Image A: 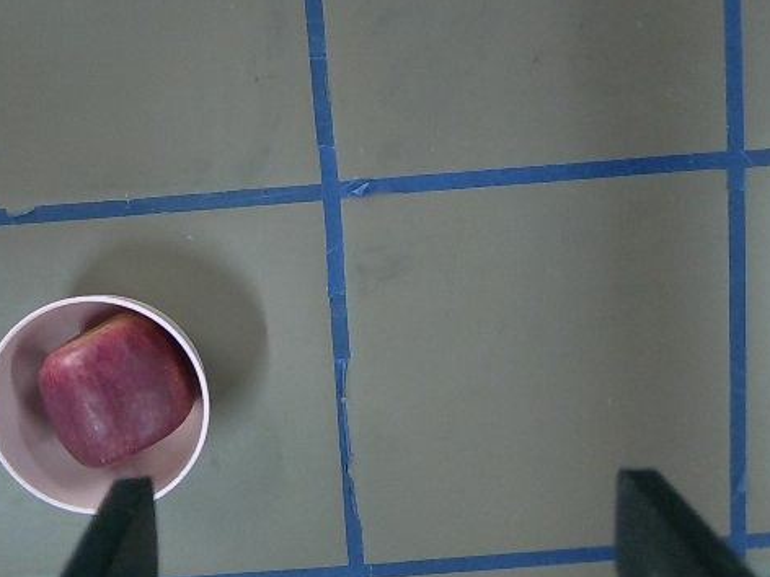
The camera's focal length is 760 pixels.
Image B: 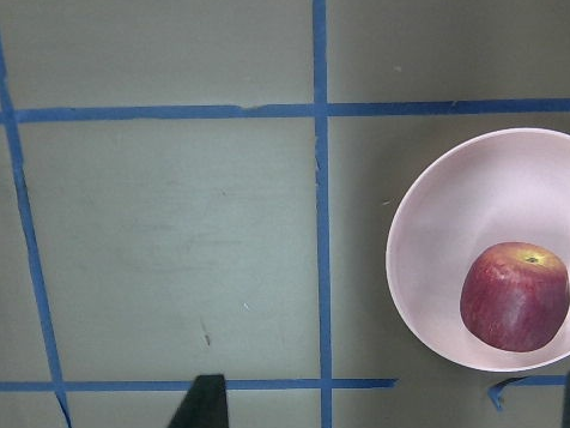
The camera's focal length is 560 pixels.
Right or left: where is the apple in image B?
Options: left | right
right

